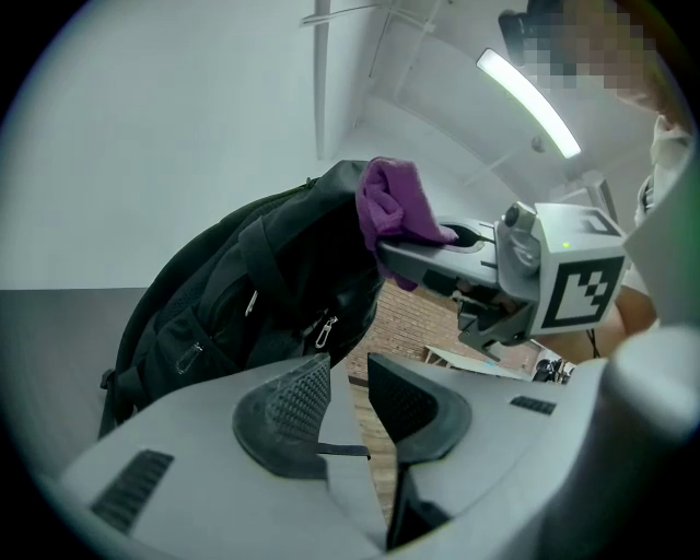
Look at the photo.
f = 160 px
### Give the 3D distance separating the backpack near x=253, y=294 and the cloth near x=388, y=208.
approx. 132 mm

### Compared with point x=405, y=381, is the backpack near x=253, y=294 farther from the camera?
yes

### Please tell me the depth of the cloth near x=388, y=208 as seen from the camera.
approx. 122 mm

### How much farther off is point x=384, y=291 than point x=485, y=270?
approx. 1757 mm

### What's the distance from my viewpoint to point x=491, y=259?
approx. 100 mm

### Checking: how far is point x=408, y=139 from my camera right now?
approx. 1753 mm

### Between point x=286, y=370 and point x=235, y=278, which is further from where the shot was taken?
point x=235, y=278

